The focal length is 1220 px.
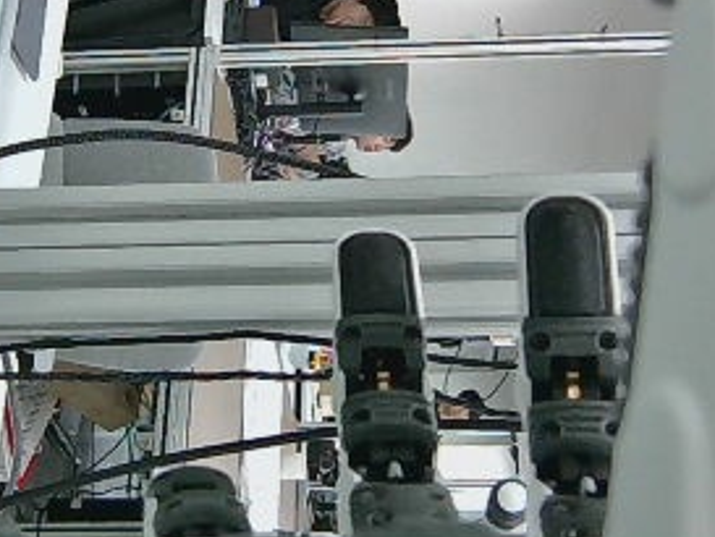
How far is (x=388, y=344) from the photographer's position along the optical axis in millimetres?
234

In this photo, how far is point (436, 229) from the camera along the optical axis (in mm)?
474

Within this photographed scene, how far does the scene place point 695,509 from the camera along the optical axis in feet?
0.257

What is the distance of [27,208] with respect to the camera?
49.9 cm

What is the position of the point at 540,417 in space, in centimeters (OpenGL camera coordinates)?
(3.2, -2.6, -21.6)

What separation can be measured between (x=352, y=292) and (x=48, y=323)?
278mm

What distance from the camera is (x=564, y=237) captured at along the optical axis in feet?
0.750

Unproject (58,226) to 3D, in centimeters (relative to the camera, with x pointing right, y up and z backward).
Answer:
(-12.3, 1.7, -49.2)

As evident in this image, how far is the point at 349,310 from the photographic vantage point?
0.237 metres

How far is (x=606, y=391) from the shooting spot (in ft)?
0.721

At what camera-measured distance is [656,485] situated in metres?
0.081

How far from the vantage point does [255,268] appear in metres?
0.480

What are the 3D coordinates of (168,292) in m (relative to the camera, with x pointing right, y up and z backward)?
(-0.075, -0.009, -0.482)
